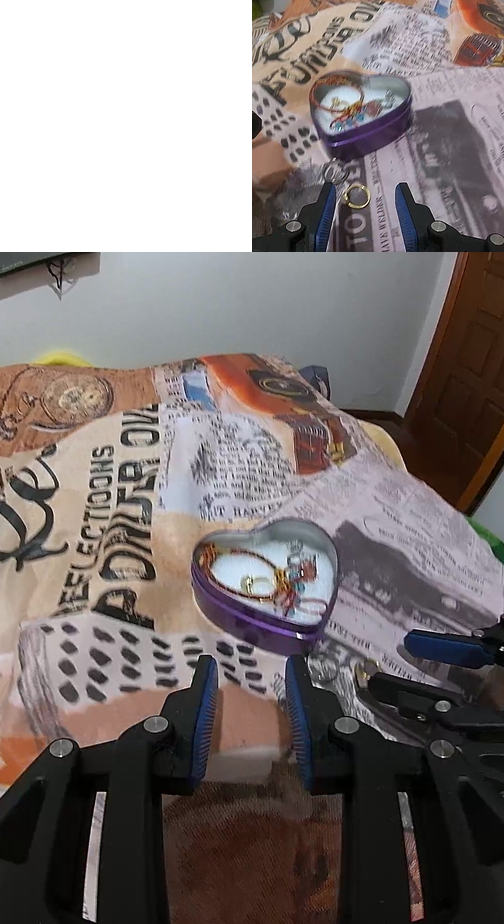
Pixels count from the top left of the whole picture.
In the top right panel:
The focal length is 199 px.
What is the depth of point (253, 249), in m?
0.062
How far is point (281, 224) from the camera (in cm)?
12.8
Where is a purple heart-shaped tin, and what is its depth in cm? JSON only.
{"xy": [369, 136], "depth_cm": 16.1}
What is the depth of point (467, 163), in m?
0.151
